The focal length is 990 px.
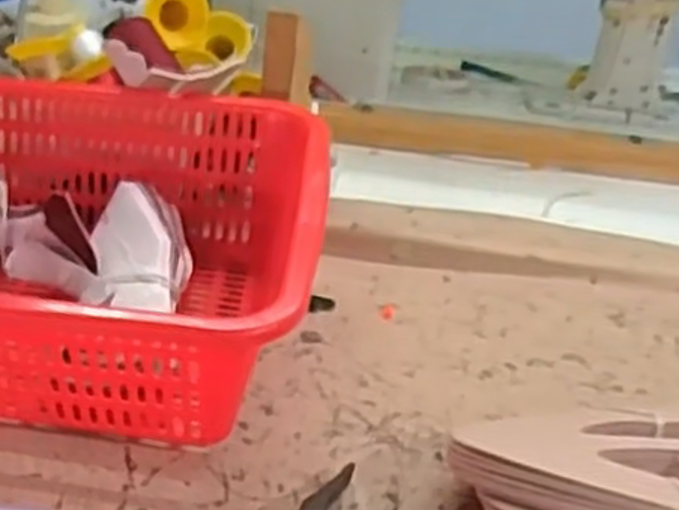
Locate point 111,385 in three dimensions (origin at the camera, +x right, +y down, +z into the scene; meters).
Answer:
(-0.146, 0.083, 0.611)

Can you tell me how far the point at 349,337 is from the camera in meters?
0.791

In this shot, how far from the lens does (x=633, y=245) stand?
0.930 m

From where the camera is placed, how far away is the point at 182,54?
928mm

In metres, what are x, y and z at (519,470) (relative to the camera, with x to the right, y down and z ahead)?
(0.101, 0.126, 0.586)

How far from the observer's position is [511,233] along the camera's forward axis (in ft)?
3.032

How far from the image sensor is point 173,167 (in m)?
0.831

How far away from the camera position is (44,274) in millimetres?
743

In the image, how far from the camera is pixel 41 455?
634 mm

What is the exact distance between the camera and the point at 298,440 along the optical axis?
68.2 cm

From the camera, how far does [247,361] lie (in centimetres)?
61.9

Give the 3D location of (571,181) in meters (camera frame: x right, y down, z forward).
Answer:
(0.218, -0.068, 1.021)

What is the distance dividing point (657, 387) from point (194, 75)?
1.429 ft
